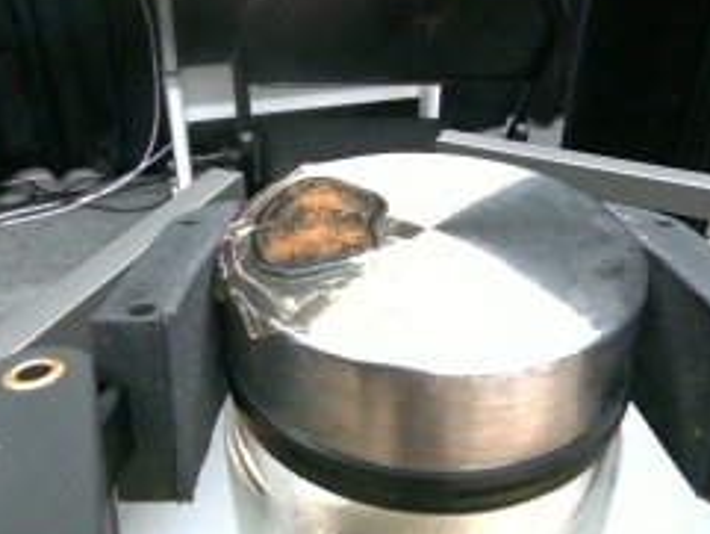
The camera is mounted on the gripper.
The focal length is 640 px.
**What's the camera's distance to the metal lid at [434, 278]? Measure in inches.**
3.1 inches.

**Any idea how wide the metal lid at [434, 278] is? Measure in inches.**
I'd say 1.9 inches.

